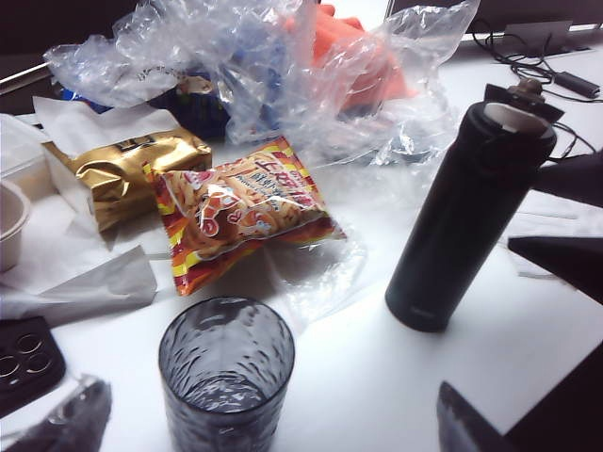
[request] Need depth of the gold packet at [123, 173] from the camera. Round it. Don't use digits.
[reply] sixteen inches
[request] Which would the camera see as farther away: the cup at [227, 378] or the surface at [569, 330]?
[reply] the surface at [569, 330]
[request] Which of the surface at [460, 390] and the surface at [271, 97] is at the front, depth-wise?
[reply] the surface at [460, 390]
[request] what is distance of the surface at [108, 101] to the camera
Round it. Don't use digits.
[reply] eighteen inches
[request] Tell me how far into the scene the surface at [419, 410] sits, measured from the camera. Round it. Don't use digits.
[reply] thirteen inches
[request] whats closer to the camera the surface at [105, 350] or the surface at [290, 212]
[reply] the surface at [105, 350]
[request] In three-dimensional space, how far apart are the surface at [271, 97] and the surface at [419, 410]? Round it. Don't use digits.
[reply] thirteen inches
